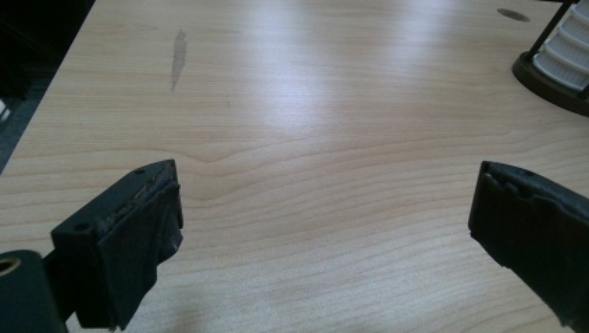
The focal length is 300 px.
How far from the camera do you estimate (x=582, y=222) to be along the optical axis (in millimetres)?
59

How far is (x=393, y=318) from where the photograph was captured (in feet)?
0.389

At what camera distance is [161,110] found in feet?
0.603

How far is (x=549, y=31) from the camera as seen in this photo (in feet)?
0.915

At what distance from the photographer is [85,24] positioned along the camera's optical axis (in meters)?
0.242

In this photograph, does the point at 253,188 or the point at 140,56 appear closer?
the point at 253,188

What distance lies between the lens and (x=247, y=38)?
26.8 cm

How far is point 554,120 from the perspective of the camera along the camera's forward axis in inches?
9.80

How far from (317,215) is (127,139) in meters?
0.111

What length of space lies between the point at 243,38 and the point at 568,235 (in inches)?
10.32

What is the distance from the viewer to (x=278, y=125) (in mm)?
190

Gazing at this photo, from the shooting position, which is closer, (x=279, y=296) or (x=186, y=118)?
(x=279, y=296)

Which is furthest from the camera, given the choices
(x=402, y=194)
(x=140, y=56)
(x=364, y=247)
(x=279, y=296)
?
(x=140, y=56)

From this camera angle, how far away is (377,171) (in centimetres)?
17.5

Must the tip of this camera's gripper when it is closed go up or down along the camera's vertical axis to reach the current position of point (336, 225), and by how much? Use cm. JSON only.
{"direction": "down", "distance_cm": 2.6}

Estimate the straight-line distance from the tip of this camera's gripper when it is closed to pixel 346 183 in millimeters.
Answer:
57

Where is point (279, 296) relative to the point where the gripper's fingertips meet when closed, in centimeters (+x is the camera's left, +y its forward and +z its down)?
(1.6, 0.7, 4.9)

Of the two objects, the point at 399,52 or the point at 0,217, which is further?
the point at 399,52

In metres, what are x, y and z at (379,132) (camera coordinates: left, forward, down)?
(-0.057, 0.201, -0.023)

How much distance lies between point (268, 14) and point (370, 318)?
0.296 meters

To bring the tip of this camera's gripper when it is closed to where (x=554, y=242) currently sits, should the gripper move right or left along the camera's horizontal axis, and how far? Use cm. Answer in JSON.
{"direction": "right", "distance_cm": 4.6}

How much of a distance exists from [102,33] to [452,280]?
289 millimetres

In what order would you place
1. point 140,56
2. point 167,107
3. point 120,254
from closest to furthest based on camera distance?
1. point 120,254
2. point 167,107
3. point 140,56

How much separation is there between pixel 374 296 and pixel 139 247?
9.4 cm

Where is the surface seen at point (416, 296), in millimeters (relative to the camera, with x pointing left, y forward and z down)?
(-51, 126, 55)

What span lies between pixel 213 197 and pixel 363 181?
8.1 cm

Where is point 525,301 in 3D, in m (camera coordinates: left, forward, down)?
(-0.102, 0.132, 0.059)
